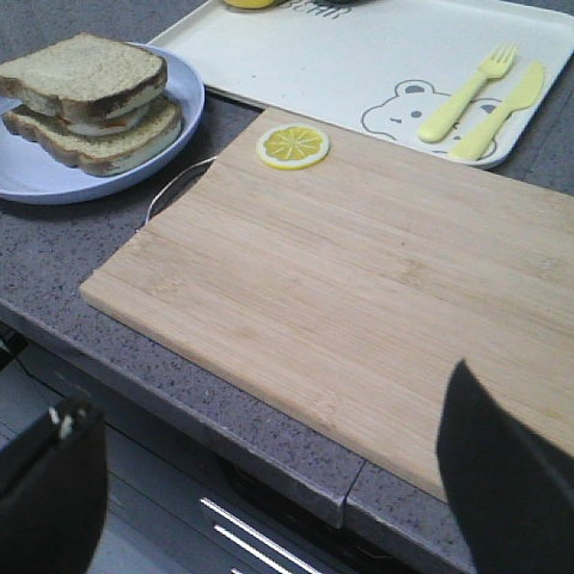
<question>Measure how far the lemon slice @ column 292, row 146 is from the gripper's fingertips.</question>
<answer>~0.381 meters.</answer>
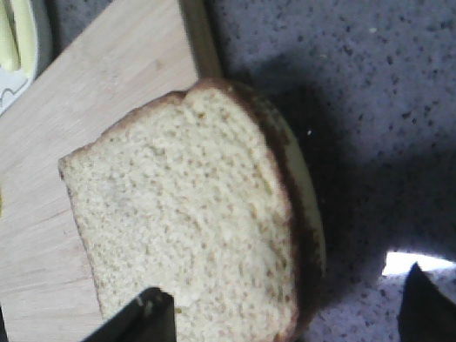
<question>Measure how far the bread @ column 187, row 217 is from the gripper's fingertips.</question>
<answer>~0.074 meters.</answer>
